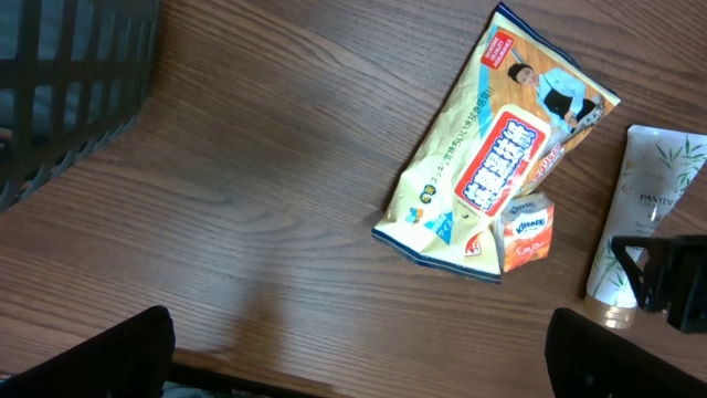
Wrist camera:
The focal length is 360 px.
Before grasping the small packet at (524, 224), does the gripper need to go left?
No.
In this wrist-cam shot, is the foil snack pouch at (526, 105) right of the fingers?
Yes.
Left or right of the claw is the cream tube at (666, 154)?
Right.
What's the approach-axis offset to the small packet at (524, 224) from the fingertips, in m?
0.228 m.
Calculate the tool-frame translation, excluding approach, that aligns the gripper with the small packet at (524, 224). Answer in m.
Right: 0.162 m, then down: 0.101 m.
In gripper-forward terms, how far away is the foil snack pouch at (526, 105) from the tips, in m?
0.256 m.
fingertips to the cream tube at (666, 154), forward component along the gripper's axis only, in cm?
25.9 cm.
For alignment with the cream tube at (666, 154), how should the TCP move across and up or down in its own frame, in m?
Right: 0.302 m, then down: 0.039 m.
